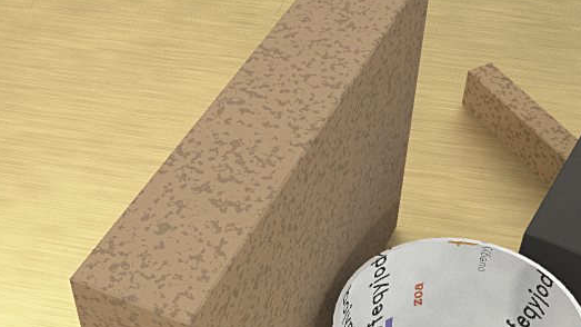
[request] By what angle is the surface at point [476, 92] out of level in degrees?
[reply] 90 degrees.
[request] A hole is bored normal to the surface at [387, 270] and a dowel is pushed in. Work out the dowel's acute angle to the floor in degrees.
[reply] 6 degrees.
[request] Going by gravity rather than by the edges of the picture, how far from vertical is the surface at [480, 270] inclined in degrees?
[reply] 7 degrees.
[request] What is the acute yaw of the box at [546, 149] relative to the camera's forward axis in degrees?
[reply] 30 degrees.
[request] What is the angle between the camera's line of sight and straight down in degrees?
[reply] 47 degrees.
